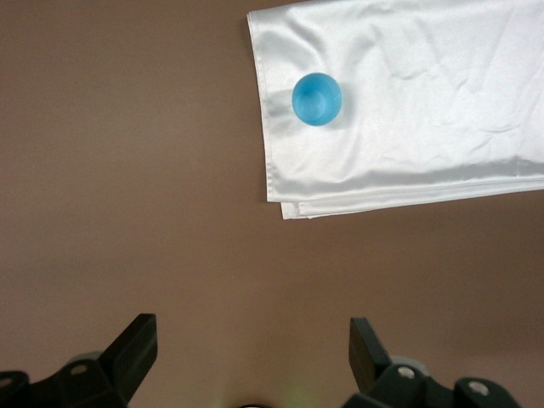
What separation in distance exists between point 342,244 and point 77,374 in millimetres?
540

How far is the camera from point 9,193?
0.609 metres

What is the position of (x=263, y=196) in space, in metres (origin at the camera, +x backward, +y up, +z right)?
(-0.596, 0.020, -0.021)

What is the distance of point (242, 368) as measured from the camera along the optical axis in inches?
26.20

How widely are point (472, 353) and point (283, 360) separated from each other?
14.67 inches

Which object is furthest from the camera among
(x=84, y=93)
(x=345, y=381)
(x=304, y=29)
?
(x=345, y=381)

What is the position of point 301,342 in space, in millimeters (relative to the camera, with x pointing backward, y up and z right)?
(-650, -268, 53)

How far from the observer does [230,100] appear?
1.857 ft

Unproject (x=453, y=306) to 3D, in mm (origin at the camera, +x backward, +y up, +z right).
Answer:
(-625, -189, 342)

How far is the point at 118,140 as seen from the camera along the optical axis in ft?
1.918

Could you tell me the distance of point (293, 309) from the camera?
63.7 centimetres

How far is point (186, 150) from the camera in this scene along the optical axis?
23.02 inches

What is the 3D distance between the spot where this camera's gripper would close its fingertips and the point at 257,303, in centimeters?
48.8

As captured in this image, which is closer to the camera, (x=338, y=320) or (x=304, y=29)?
(x=304, y=29)

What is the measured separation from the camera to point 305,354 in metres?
0.655

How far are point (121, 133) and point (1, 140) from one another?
223 millimetres

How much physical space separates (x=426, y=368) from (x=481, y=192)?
0.362 meters

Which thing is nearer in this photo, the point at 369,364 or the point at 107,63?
the point at 369,364

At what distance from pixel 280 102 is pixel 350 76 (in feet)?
0.408

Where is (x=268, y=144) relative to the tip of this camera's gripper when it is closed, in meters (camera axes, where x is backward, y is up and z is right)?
(-0.413, 0.172, -0.001)

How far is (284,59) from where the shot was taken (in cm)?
54.5

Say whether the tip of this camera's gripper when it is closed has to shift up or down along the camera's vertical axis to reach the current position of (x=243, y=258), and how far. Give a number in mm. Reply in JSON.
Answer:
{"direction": "down", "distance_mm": 34}

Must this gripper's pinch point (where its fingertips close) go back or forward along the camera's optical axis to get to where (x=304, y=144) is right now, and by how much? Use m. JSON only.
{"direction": "forward", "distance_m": 0.409}

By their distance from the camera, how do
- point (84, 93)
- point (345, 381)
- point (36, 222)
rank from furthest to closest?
point (345, 381) > point (36, 222) > point (84, 93)

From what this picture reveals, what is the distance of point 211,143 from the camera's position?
58.1 centimetres

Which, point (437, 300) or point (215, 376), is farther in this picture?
point (215, 376)

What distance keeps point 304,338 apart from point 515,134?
1.734 ft
